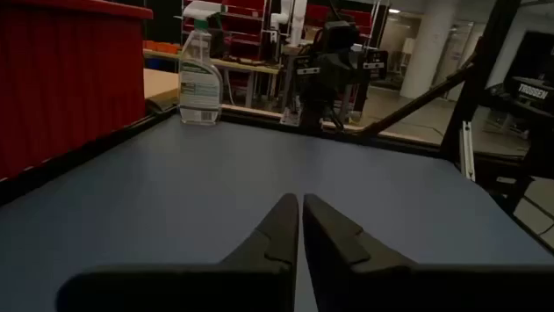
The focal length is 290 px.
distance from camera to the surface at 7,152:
0.339 metres
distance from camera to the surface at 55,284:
0.252 metres
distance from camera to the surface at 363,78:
0.553 metres
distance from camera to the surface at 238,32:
3.222 metres
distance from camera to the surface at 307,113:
0.740 metres
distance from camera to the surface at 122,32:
0.498 metres
